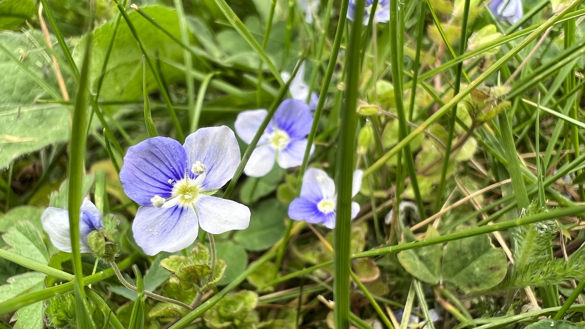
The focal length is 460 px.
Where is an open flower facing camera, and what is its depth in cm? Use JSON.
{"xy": [182, 188], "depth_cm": 4.1}
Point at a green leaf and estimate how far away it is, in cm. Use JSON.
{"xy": [132, 54], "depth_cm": 6.3}
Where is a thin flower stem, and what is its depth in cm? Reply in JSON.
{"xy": [146, 292], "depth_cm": 3.8}
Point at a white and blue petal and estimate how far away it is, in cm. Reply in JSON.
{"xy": [153, 168], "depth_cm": 3.9}
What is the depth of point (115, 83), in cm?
6.2
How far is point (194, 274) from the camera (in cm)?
4.0
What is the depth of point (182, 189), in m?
0.04
